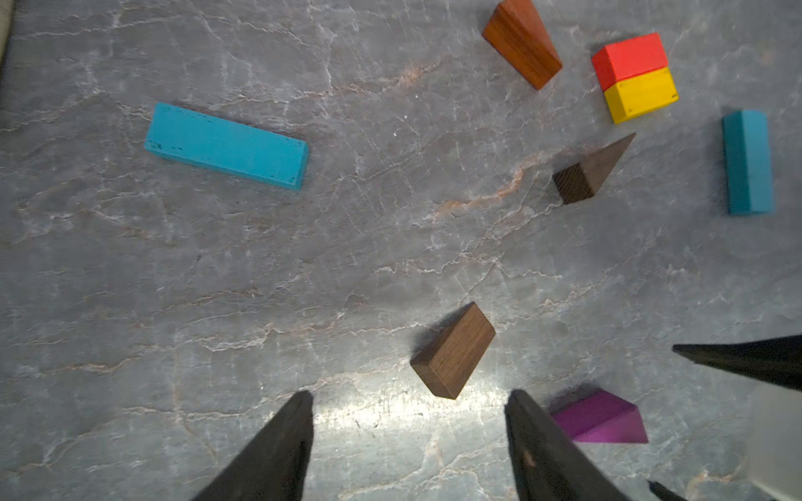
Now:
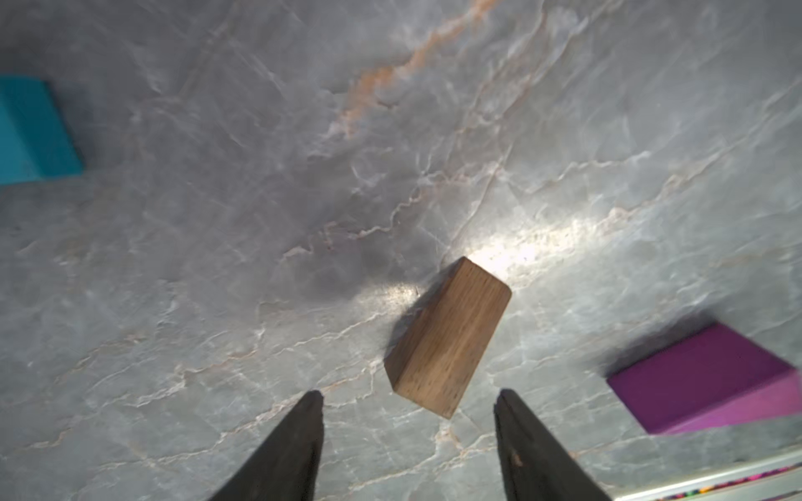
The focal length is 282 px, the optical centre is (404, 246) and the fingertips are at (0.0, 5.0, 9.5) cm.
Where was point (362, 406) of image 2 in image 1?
[383, 398]
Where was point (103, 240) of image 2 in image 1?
[281, 226]
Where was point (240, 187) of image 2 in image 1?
[373, 226]
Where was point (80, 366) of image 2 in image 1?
[197, 302]
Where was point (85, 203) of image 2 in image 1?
[286, 204]
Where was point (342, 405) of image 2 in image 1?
[369, 394]
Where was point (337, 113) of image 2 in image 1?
[432, 211]
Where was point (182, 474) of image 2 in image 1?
[197, 438]
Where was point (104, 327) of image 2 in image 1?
[239, 278]
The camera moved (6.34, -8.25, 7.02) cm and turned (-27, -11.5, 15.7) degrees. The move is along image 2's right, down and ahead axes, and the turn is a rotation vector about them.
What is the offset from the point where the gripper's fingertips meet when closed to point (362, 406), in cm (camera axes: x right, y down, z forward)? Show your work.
Same point in image 1: (383, 398)
Lens distortion: small
Corrected for the turn = (383, 398) rotated by (27, 11.5, -15.7) degrees = (460, 247)
Parallax in y = 247 − 406 = -159 px
Pixels from centre = 247 − 246 = 1 px
Depth = (focal length × move down − pixels from centre × move ahead) / parallax = (282 × (-8.25) − 1 × 7.02) / (-159) = (-2326.5 − 7.02) / (-159) = -2333.52 / (-159) = 14.7 cm
Right of the camera ≈ -2.2 cm
Down from the camera ≈ 7.8 cm
From the fingertips = (right, down, depth) − fingertips = (-2.2, 7.8, 14.7) − (0.0, 5.0, 9.5) = (-2.2, 2.8, 5.2) cm
Between the fingers? no
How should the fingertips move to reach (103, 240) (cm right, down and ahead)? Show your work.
Same point in image 1: (281, 226)
Lens distortion: small
Corrected for the turn = (281, 226) rotated by (27, 11.5, -15.7) degrees = (313, 116)
Parallax in x = 313 − 103 = 210 px
Pixels from centre = 313 − 404 = -91 px
Depth = (focal length × move right − pixels from centre × move ahead) / parallax = (282 × 6.34 − (-91) × 7.02) / 210 = (1787.88 − (-638.82)) / 210 = 2426.7 / 210 = 11.6 cm
Right of the camera = (x − centre x) × depth / focal length = (103 − 404) × 11.6 / 282 = -12.4 cm
Down from the camera = (y − centre y) × depth / focal length = (240 − 246) × 11.6 / 282 = -0.2 cm
From the fingertips = (right, down, depth) − fingertips = (-12.4, -0.2, 11.6) − (0.0, 5.0, 9.5) = (-12.4, -5.2, 2.1) cm
Between the fingers? no
